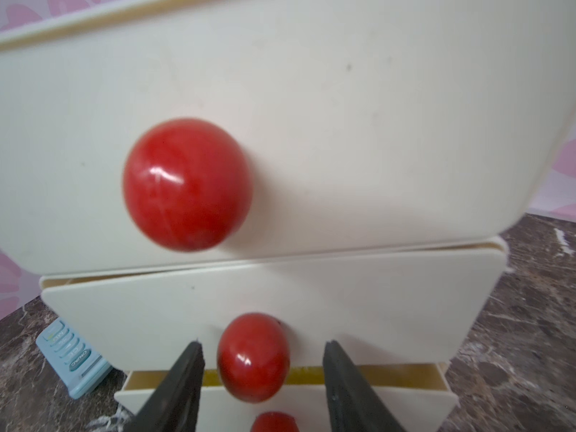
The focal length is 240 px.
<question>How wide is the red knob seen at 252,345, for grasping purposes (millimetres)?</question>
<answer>28 mm</answer>
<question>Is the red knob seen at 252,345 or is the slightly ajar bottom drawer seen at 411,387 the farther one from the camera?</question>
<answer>The slightly ajar bottom drawer</answer>
